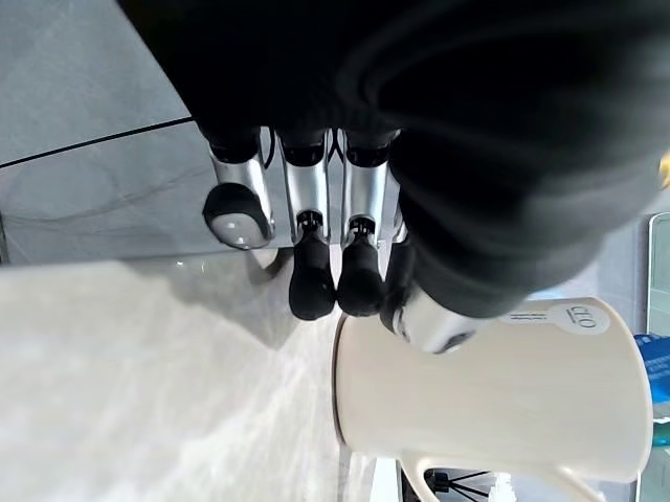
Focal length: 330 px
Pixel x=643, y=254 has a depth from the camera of 38.7 cm.
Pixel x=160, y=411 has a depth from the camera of 6.0 cm.
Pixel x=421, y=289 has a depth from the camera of 8.4 cm.
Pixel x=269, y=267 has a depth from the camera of 11.3 cm.
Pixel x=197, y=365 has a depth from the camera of 6.9 cm.
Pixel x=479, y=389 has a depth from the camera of 15.5 cm.
